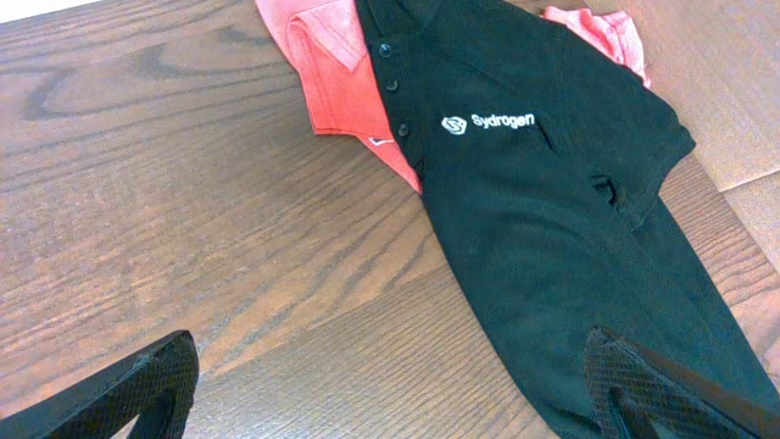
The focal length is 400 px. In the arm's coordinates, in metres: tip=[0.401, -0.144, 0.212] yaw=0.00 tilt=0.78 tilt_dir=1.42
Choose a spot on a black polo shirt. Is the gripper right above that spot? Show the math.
Black polo shirt: pixel (542, 144)
Where the gripper would land: (345, 360)
Offset right in the picture: about 0.169 m
Offset up in the picture: about 0.183 m
Picture right, in the arm's axes = (cos(yaw), sin(yaw)) = (cos(0.00), sin(0.00)) = (1.000, 0.000)
Picture up, in the arm's axes = (-sin(yaw), cos(yaw)) = (0.000, 1.000)
Move = offset right * picture right + offset up * picture up = 0.169 * (1.000, 0.000) + 0.183 * (0.000, 1.000) = (0.169, 0.183) m
Goal = tip + move = (0.401, -0.144) + (0.169, 0.183) = (0.570, 0.039) m
Length of the move = sqrt(0.169^2 + 0.183^2) = 0.249 m
Lined up (within 0.02 m)? 0.249 >= 0.02, so no
